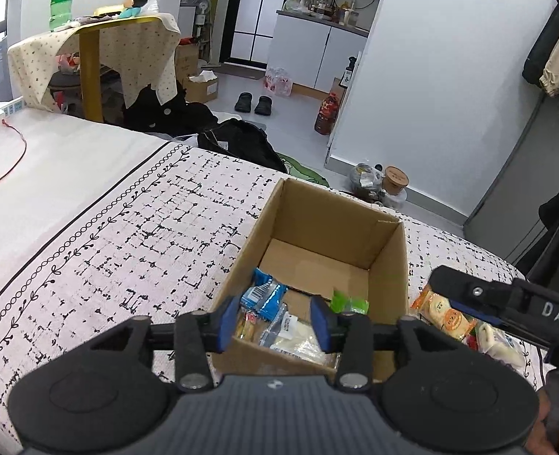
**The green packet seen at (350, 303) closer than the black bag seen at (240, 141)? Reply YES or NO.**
YES.

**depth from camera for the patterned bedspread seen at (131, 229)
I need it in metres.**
0.331 m.

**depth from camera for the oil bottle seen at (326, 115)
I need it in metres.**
1.607 m.

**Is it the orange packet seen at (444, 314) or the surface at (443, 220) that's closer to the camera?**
The orange packet seen at (444, 314).

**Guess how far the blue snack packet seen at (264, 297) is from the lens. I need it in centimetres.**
26.7 cm.

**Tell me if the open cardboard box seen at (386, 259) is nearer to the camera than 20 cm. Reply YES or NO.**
NO.

